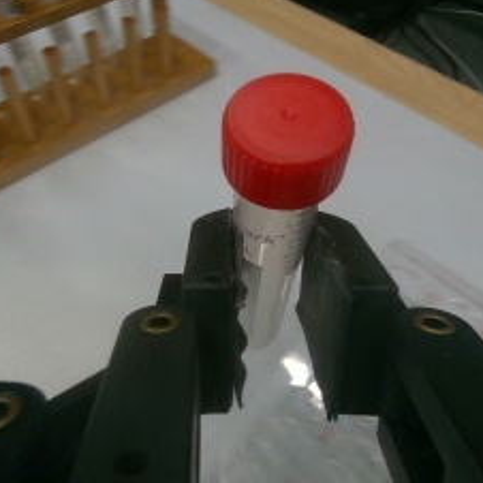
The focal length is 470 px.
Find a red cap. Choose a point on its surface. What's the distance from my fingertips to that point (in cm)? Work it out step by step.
Where the fingertips would meet: at (260, 253), depth ≈ 11.2 cm
Red cap: at (289, 116), depth ≈ 5.9 cm
Ahead = object depth - fingertip depth = 5.9 - 11.2 = -5.3 cm
Right of the fingertips ≈ -0.1 cm
Down from the fingertips ≈ -2.0 cm
Distance = √(ahead² + right² + down²) = √((-5.3)² + (-0.1)² + (-2.0)²) = 5.7 cm
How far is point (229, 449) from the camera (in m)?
0.216
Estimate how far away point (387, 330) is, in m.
0.075
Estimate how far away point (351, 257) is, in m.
0.082
